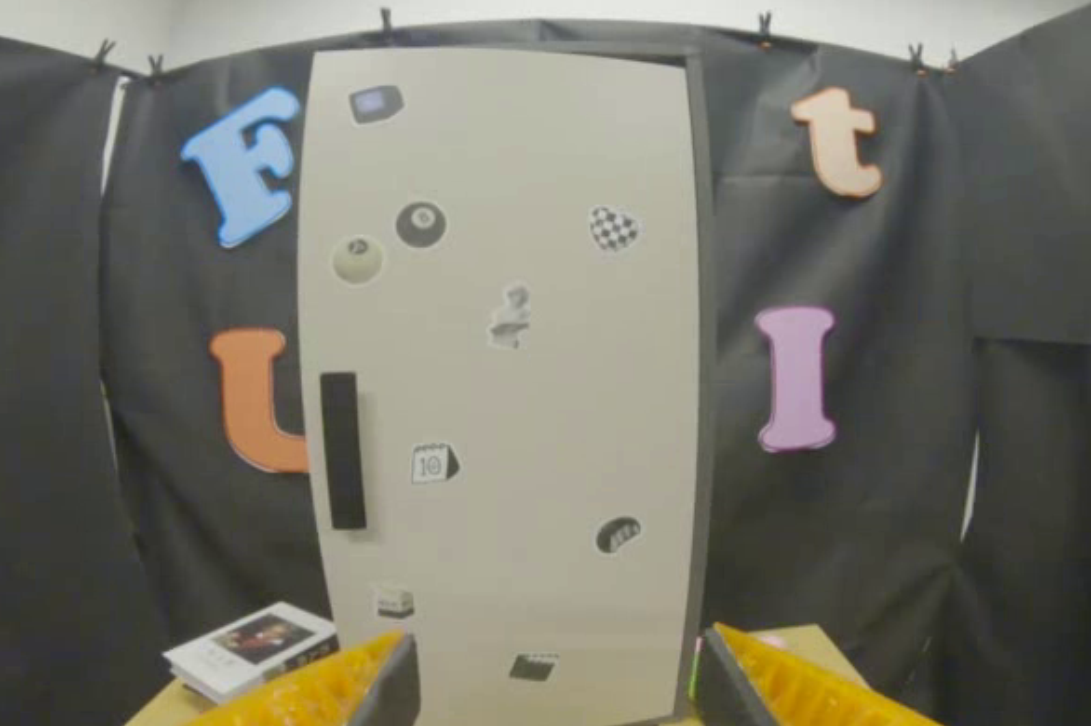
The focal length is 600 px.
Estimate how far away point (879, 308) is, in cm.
102.7
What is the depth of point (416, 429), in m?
0.52
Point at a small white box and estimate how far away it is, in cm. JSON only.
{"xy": [252, 648], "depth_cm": 74.3}
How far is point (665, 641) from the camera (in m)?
0.58
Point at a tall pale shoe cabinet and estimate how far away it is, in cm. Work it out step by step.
Position in the image: (509, 399)
Edges: (304, 399), (699, 393)
Apparent size = √((699 − 304)² + (399 − 393)²) = 395 px
True size ≈ 36.1 cm
Distance = focal length × true size / apparent size = 600 × 36.1 / 395 = 54.8 cm
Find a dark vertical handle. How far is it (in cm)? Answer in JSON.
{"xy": [343, 453], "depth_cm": 50.7}
